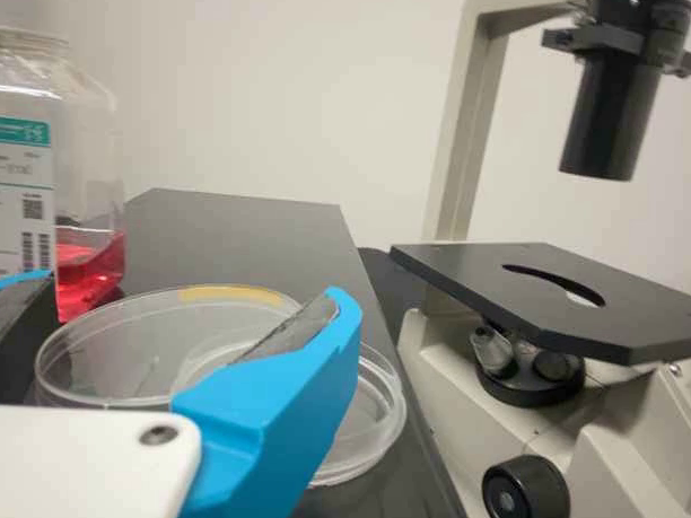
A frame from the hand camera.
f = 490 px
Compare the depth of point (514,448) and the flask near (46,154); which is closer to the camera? The flask near (46,154)
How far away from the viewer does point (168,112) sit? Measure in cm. 111.8 cm
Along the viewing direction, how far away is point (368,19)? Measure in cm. 110.6 cm
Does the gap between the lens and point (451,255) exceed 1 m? No
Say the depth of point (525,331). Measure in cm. 30.7 cm
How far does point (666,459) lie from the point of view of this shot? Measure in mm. 295 mm
